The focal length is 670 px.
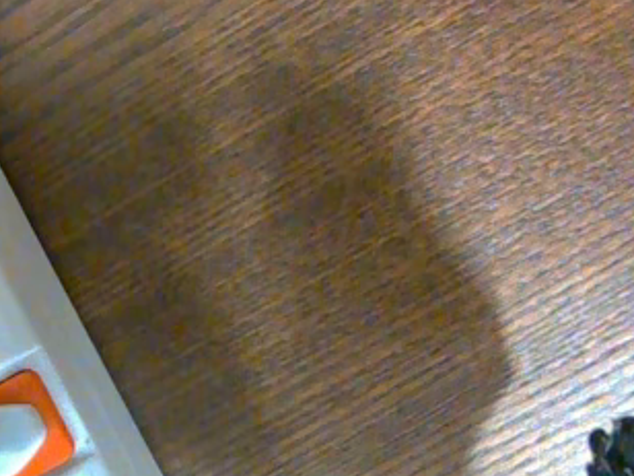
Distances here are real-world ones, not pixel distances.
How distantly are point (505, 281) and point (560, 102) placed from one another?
0.03 meters

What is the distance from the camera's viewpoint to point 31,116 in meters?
0.12

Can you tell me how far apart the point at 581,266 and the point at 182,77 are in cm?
7.9

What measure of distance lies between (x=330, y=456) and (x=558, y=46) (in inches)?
3.29

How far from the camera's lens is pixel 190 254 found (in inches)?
4.84

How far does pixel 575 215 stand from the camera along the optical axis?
0.389 feet

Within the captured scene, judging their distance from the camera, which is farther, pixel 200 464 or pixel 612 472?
pixel 200 464

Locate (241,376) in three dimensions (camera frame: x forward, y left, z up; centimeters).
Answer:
(12.3, 1.4, -2.5)

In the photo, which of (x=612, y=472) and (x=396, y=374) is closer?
(x=612, y=472)

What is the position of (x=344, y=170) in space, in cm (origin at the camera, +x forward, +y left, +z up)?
(12.1, -0.5, 1.2)

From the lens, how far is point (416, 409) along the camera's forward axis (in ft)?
0.40

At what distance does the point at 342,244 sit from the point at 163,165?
3.6cm

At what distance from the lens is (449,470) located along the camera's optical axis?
122 millimetres

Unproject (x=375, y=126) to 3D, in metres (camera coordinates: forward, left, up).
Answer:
(0.120, -0.010, 0.020)

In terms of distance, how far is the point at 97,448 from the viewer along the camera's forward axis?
0.11 metres

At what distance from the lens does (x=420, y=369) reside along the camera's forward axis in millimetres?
122

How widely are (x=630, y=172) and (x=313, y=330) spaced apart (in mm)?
62

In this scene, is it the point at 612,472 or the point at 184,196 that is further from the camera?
the point at 184,196

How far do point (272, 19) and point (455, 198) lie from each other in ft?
0.15

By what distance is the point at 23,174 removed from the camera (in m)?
0.12

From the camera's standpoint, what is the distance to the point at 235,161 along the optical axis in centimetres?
12.2
